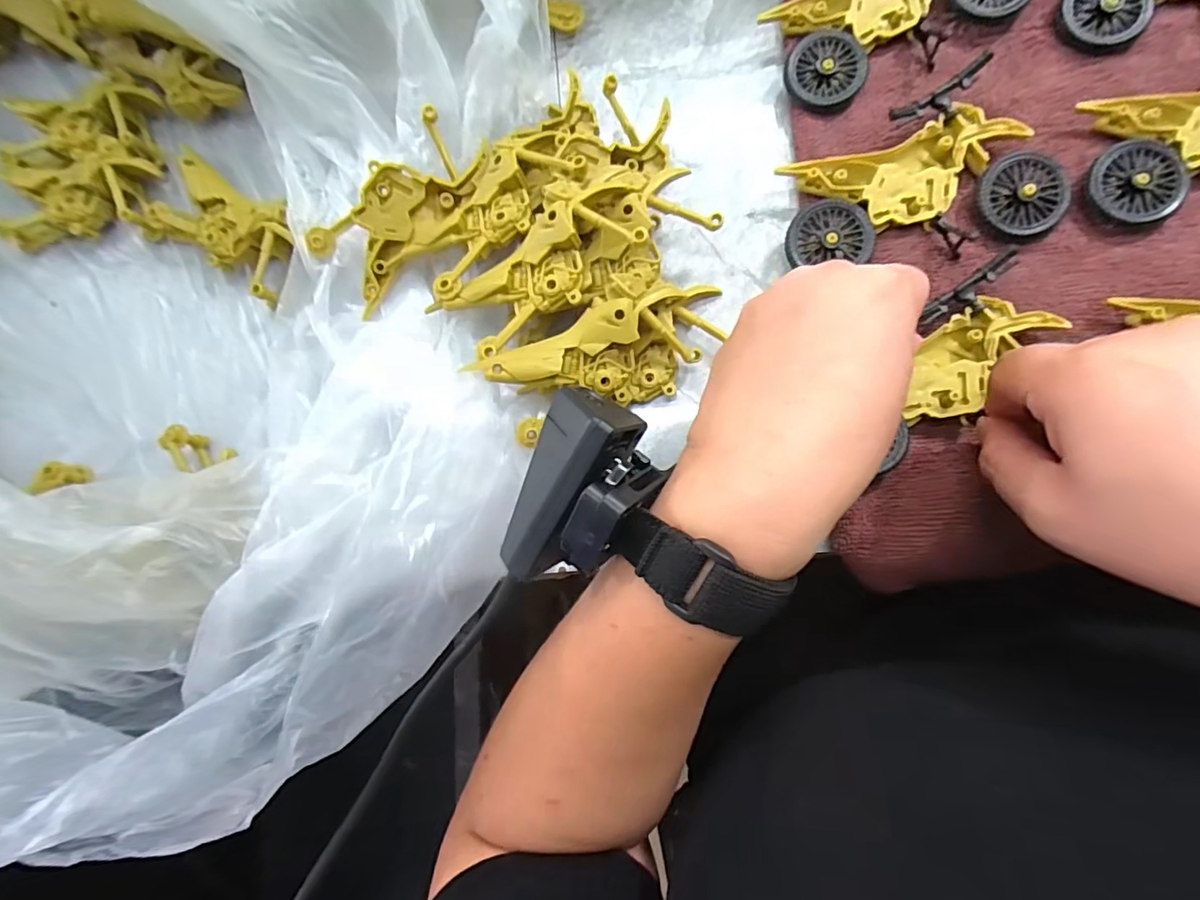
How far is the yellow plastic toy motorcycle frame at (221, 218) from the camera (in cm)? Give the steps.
Opposite edges: (131, 216), (278, 298)
Physical size ≈ 8.9 cm
Apparent size = √((278 − 131)² + (298 − 216)²) = 168 px
Focal length ≈ 530 px
Depth = focal length × physical size ÷ apparent size = 530 × 8.9 ÷ 168 = 28.1 cm
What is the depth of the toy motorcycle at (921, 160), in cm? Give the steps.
Opposite edges: (789, 263), (1031, 128)
Physical size ≈ 12.6 cm
Apparent size = √((1031 − 789)² + (263 − 128)²) = 277 px
Depth = focal length × physical size ÷ apparent size = 530 × 12.6 ÷ 277 = 24.1 cm
